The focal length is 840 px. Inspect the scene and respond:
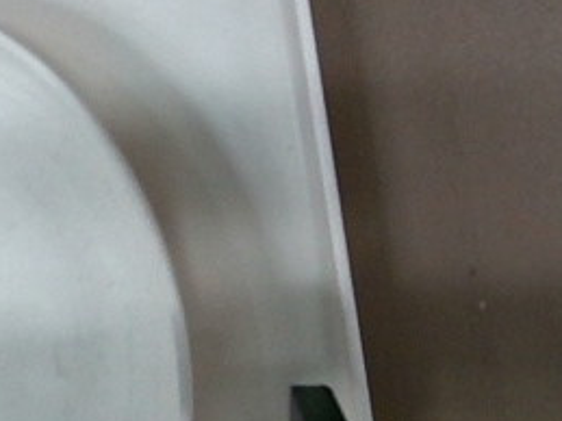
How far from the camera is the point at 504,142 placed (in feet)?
0.656

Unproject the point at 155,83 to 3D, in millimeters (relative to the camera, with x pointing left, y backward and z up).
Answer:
(33, -215, 33)

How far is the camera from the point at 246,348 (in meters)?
0.219

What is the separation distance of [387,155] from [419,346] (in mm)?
45

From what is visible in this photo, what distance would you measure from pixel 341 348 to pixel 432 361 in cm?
2.1

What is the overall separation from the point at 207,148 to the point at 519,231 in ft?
0.247

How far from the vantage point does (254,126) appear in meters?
0.210

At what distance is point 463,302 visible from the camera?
0.207 m

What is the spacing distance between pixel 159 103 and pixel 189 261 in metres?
0.042

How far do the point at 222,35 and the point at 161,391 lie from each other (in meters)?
0.095

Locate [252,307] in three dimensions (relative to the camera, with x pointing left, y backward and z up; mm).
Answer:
(8, -217, -24)

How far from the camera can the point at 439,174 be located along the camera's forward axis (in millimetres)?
205

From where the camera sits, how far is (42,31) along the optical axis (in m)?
0.221

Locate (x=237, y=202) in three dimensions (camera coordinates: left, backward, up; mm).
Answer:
(11, -214, 2)

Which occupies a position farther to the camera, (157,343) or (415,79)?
(157,343)

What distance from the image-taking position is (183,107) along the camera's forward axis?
21.4 cm

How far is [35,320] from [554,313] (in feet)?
0.434

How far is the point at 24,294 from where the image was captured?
0.233 metres

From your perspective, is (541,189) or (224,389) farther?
(224,389)

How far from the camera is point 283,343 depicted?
0.216m

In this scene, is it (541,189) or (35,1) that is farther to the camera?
(35,1)
